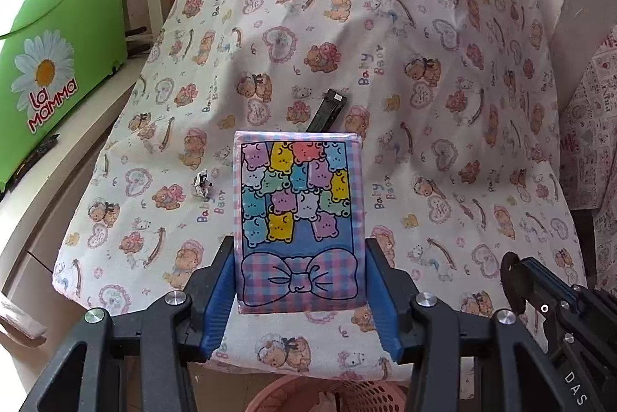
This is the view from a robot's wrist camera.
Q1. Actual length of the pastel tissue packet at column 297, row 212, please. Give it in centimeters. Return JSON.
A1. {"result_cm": 7.2}

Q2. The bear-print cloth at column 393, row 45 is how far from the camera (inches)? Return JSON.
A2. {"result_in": 9.3}

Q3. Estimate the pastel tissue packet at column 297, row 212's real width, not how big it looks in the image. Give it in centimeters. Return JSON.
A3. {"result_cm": 5.1}

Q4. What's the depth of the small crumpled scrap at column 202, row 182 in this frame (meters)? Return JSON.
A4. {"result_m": 0.272}

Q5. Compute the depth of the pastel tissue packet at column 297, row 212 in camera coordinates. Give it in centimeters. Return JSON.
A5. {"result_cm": 10.9}

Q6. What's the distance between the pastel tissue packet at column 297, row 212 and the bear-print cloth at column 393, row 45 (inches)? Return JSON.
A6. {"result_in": 8.0}

